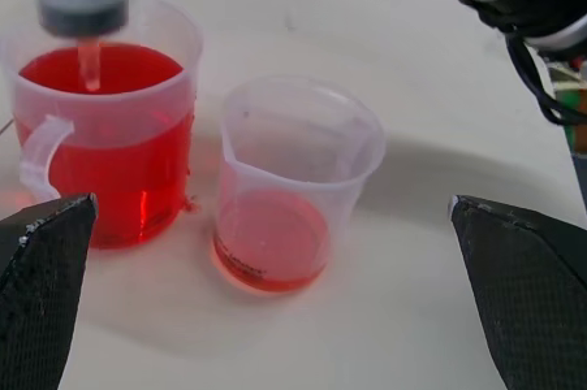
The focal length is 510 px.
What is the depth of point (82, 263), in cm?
9.2
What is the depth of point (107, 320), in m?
0.242
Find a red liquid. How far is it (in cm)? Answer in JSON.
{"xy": [271, 239], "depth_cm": 23.3}
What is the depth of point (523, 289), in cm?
7.7
